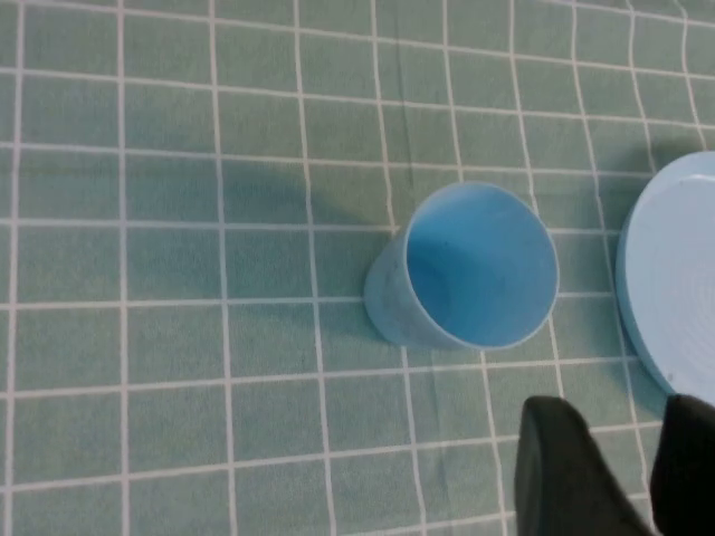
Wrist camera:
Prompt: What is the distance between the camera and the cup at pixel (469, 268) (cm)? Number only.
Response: 39.8

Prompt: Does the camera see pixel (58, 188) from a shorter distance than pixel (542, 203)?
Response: Yes

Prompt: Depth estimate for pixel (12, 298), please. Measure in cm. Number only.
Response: 35.1

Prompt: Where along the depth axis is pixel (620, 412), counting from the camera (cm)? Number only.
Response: 43.9

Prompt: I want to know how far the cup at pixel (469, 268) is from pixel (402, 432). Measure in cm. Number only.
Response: 10.3

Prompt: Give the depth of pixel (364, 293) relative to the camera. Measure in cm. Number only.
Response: 40.6

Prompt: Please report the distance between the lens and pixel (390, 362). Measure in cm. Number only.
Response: 40.3

